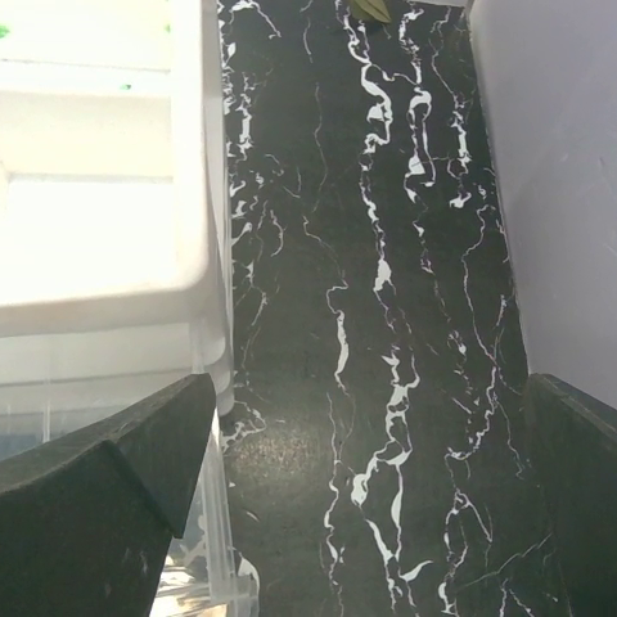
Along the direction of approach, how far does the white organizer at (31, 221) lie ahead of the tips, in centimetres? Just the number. 6.1
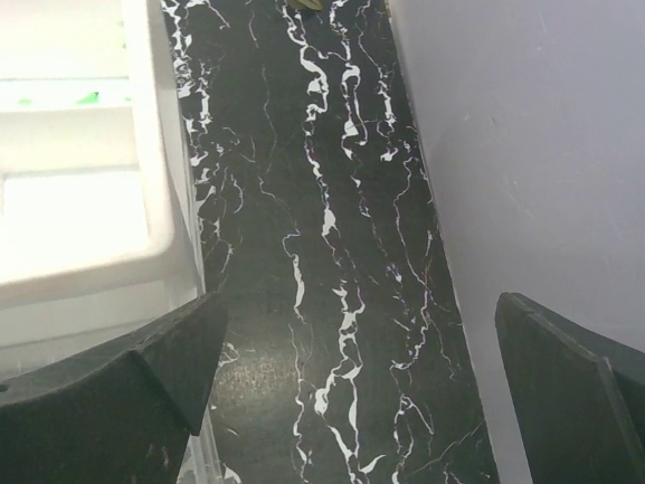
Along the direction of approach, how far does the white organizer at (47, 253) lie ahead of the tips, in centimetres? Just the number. 4.0
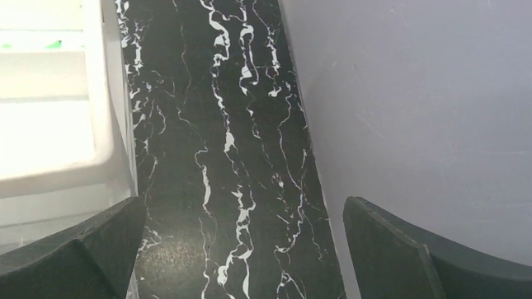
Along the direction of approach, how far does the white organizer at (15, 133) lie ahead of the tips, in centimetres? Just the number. 5.5
